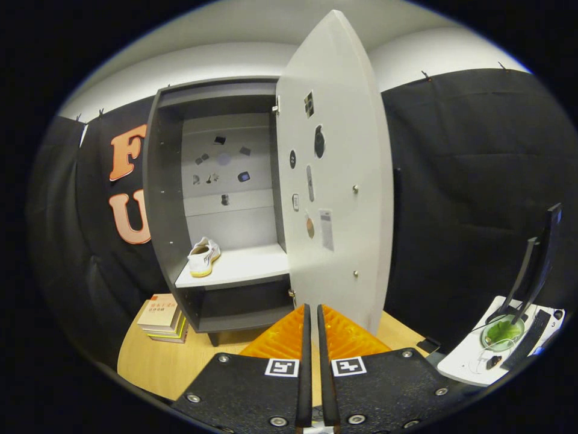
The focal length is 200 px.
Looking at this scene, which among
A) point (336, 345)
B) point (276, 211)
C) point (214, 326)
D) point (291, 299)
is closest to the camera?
point (336, 345)

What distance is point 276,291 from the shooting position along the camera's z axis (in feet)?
2.206

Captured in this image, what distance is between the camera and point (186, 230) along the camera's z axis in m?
0.660

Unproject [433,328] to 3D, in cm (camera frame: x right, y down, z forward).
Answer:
(88.8, 80.1, 78.9)

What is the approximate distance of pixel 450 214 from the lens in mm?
756

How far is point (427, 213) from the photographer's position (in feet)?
2.913

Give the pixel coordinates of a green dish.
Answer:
(501,332)

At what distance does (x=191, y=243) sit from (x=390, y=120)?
131.5cm

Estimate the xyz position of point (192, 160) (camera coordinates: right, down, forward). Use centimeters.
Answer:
(-37.5, -25.1, 66.8)

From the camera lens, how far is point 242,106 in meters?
0.565

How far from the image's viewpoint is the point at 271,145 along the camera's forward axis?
71.5 centimetres

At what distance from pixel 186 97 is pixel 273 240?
670 millimetres

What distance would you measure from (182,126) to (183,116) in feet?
0.245

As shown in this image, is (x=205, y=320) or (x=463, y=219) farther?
(x=463, y=219)

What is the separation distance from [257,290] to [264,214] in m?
0.337

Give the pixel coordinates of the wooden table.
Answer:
(159,361)

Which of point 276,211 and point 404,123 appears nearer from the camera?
point 276,211

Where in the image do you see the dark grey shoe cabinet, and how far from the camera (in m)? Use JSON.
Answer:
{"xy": [165, 199], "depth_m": 0.488}

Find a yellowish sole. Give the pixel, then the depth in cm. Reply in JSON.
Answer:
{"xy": [201, 273], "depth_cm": 47.1}

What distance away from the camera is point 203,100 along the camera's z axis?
0.431 metres

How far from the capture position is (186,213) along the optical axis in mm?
683

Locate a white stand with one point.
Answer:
(473, 361)
